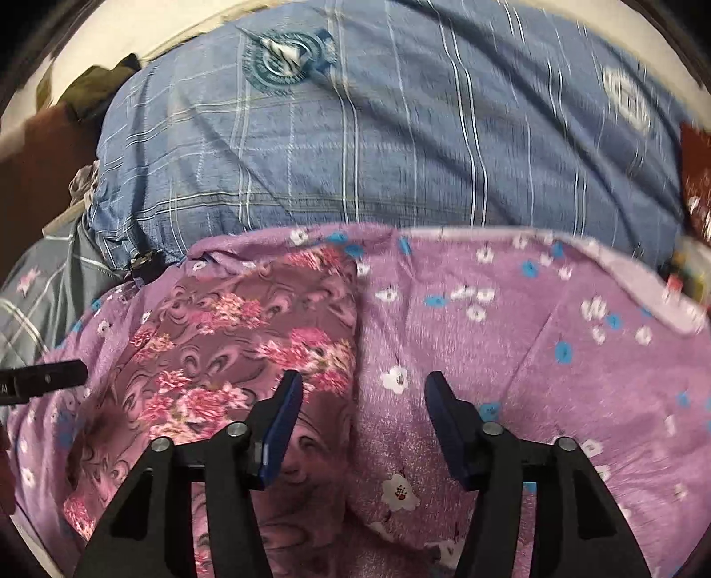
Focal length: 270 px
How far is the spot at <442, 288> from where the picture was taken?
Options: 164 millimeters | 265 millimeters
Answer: 265 millimeters
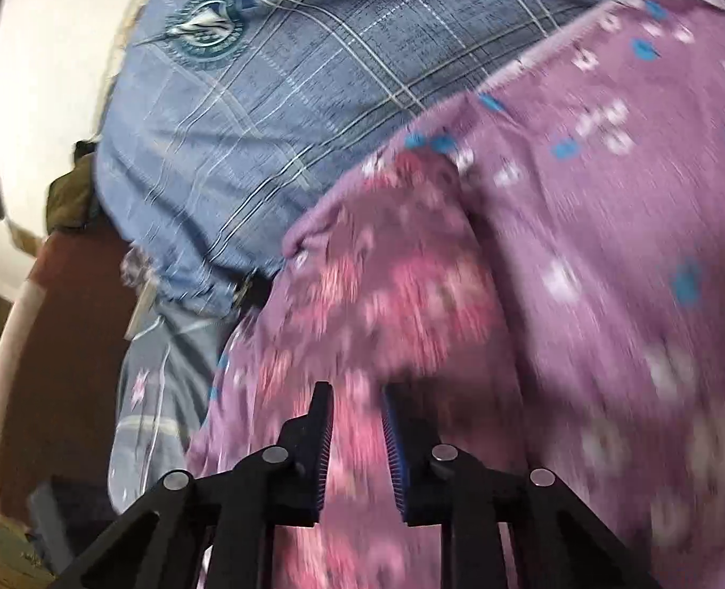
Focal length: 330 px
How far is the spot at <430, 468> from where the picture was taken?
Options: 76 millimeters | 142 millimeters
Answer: 76 millimeters
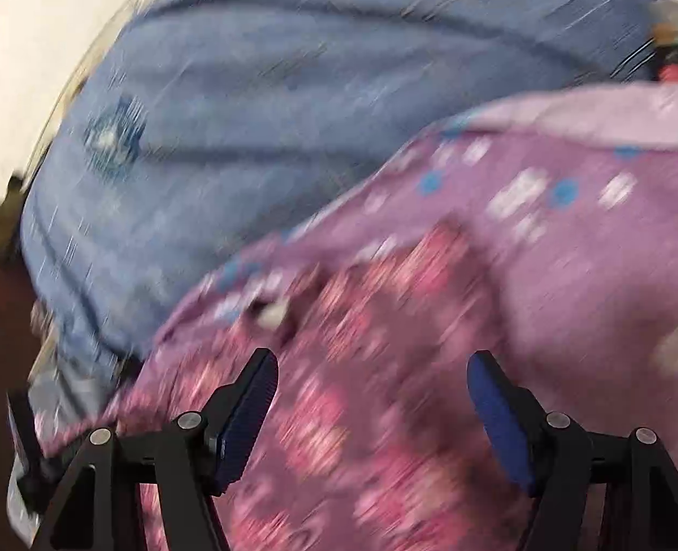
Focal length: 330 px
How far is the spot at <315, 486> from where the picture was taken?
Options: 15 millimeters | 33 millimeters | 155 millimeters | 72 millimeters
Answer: 155 millimeters
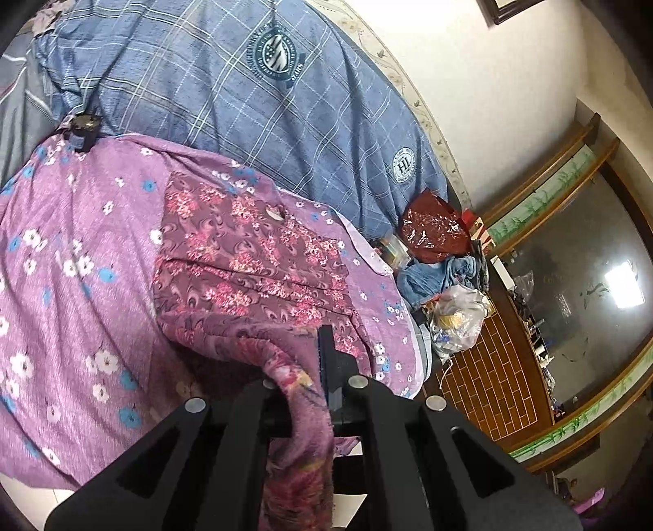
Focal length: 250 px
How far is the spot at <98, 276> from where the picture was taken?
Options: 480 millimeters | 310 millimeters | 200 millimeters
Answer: 200 millimeters
